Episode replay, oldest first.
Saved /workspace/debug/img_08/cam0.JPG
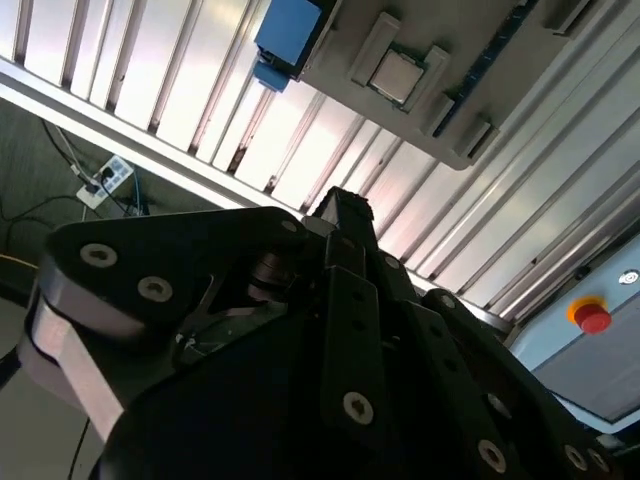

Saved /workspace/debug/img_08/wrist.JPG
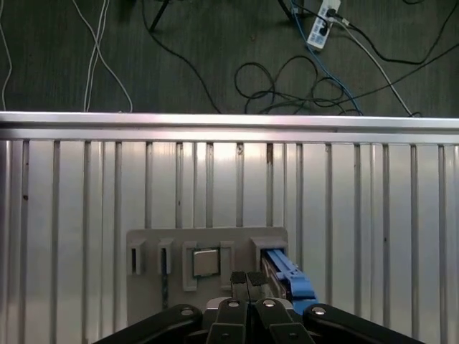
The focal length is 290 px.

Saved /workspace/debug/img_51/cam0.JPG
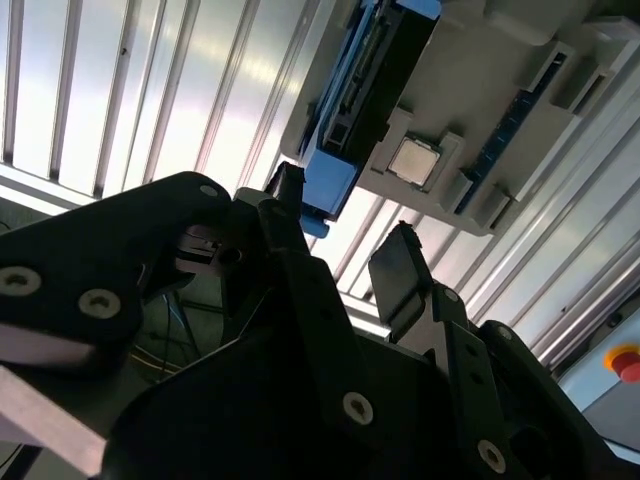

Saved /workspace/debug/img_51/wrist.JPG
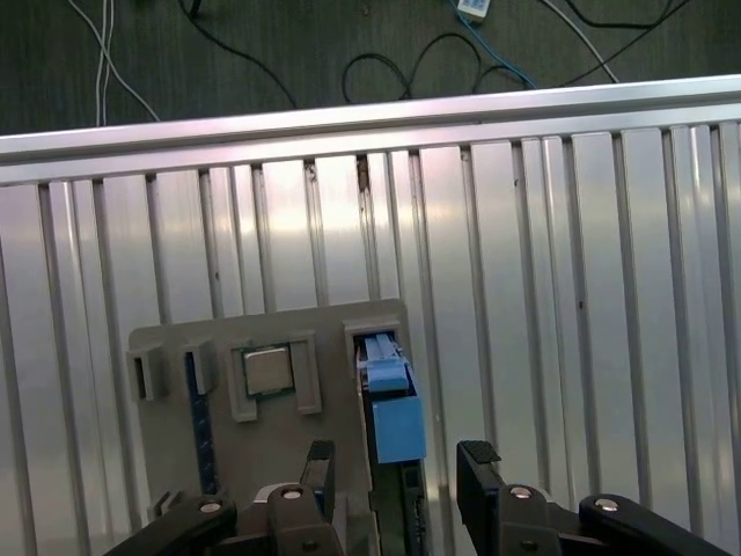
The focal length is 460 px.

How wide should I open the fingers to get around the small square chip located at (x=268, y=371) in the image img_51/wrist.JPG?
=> ~1.3 inches
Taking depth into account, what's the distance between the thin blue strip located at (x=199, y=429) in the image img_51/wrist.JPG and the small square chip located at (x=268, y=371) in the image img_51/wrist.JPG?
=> ~2.4 inches
